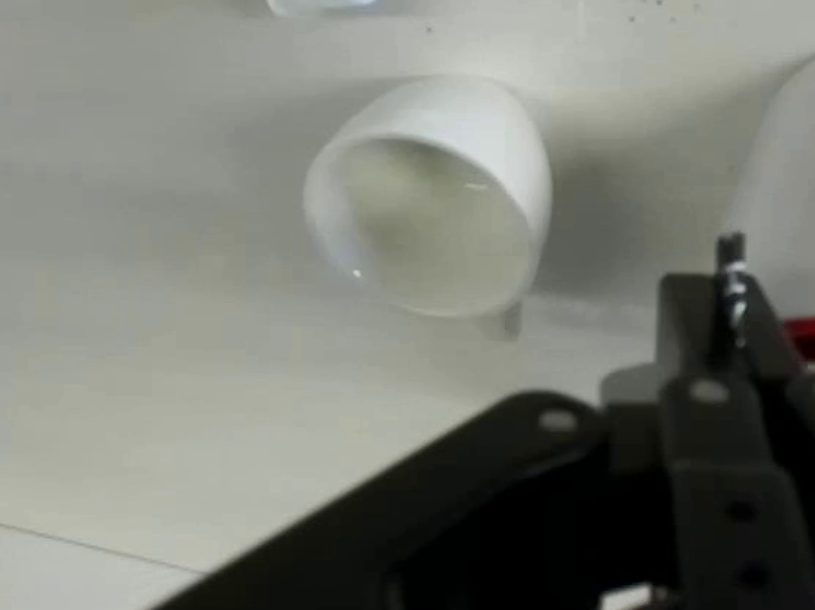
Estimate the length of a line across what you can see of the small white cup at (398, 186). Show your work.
Physical size ~ 6.1 cm
Opposite edges: (309, 169), (551, 217)
Size in pixels = sqrt((551 - 309)**2 + (217 - 169)**2) = 247 px
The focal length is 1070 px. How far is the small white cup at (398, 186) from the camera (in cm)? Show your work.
Distance = focal length * physical size / size in pixels = 1070 * 6.1 / 247 = 26.4 cm
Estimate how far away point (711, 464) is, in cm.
10.6
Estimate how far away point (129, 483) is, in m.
0.52
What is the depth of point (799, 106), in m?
0.24
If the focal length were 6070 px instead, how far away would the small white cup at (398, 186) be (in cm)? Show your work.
Distance = focal length * physical size / size in pixels = 6070 * 6.1 / 247 = 149.9 cm
